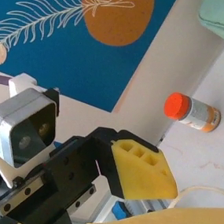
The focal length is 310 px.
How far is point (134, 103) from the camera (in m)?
0.770
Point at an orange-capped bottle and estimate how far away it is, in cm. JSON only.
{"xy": [192, 112], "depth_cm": 59.4}
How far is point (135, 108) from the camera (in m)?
0.779
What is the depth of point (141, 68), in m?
0.722
